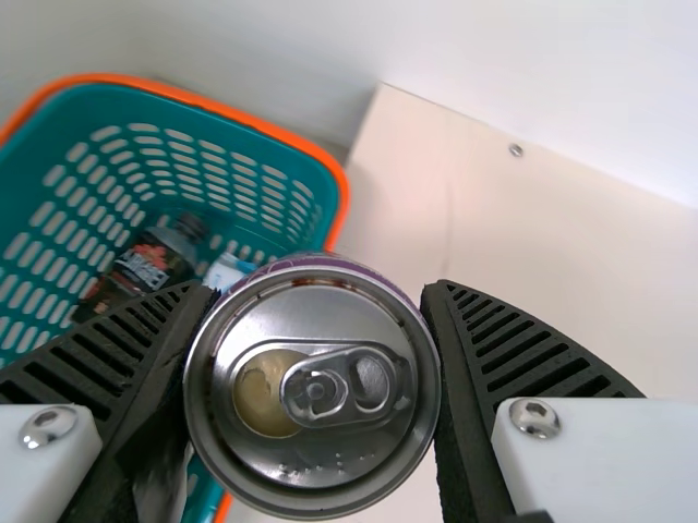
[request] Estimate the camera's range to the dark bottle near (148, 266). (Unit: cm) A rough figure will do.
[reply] About 44 cm.
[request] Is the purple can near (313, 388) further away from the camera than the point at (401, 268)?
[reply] No.
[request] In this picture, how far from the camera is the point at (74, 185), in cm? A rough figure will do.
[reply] Roughly 39 cm.
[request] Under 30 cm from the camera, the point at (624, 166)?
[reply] No.
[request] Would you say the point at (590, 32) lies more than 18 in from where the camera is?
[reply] No.
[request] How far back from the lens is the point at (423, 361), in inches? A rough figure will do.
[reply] 4 in from the camera.
